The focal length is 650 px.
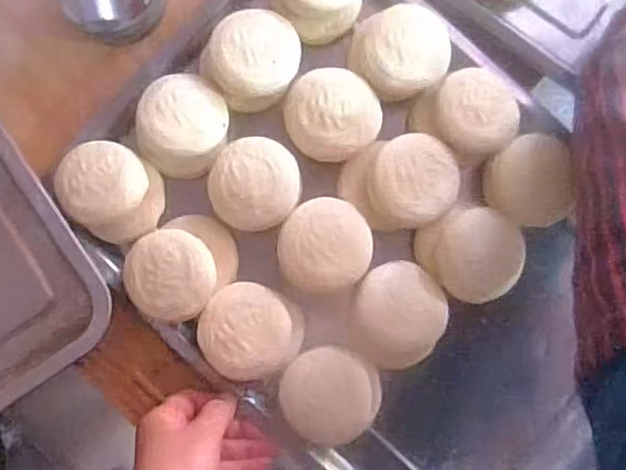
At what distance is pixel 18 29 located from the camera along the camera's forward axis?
51.7 centimetres

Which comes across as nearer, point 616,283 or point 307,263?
point 616,283

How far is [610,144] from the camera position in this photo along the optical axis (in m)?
0.426

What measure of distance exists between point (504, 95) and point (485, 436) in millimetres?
271

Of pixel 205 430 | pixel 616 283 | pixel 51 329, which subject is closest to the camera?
pixel 616 283

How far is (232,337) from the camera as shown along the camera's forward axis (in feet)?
1.601

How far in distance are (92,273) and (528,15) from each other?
0.404m

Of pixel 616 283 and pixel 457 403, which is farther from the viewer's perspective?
pixel 457 403

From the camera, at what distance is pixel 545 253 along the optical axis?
0.529 m

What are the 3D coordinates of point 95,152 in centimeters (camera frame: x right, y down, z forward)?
(-16.2, -6.2, 48.3)

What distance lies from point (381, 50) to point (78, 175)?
247 mm

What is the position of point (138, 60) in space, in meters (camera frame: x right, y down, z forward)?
(-0.143, -0.143, 0.526)

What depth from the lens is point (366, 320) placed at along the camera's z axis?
1.632 ft

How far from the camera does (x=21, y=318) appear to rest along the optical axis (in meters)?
0.519

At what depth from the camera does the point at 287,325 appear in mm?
490

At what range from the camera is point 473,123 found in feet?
1.655

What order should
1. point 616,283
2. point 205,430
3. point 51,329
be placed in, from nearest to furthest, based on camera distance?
point 616,283
point 205,430
point 51,329

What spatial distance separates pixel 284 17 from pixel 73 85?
0.178 m

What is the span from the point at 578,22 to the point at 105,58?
1.280ft

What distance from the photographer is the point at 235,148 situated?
0.500 meters

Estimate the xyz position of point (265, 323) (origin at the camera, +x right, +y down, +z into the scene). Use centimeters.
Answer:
(-3.6, 6.5, 48.8)

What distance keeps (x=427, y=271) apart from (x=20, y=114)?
13.37 inches

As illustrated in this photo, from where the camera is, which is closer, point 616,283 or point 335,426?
point 616,283
